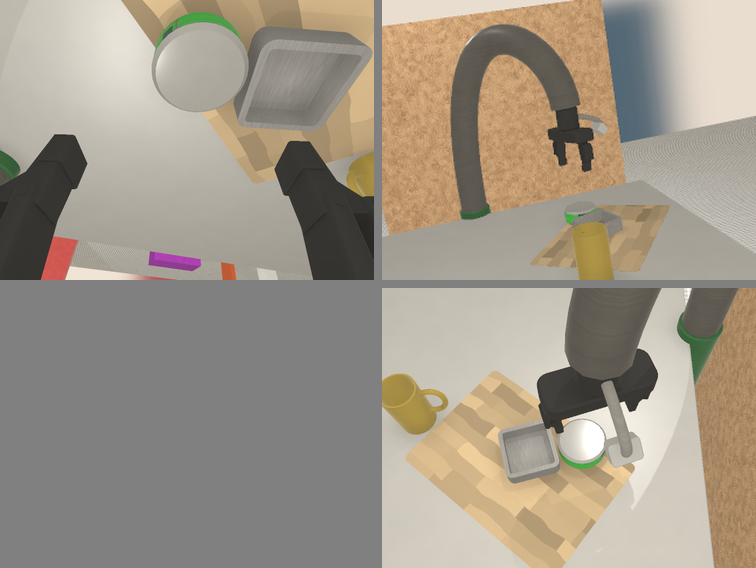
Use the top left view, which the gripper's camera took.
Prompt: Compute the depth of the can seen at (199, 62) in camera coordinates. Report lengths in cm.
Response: Depth: 18.2 centimeters.

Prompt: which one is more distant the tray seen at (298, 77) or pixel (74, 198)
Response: Probably pixel (74, 198).

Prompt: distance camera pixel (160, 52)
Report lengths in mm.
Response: Depth: 175 millimeters.

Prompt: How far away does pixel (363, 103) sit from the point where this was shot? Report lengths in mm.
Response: Roughly 255 millimeters.

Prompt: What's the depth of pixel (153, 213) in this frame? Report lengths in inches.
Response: Roughly 17.7 inches from the viewpoint.

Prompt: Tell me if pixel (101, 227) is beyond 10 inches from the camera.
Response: Yes.

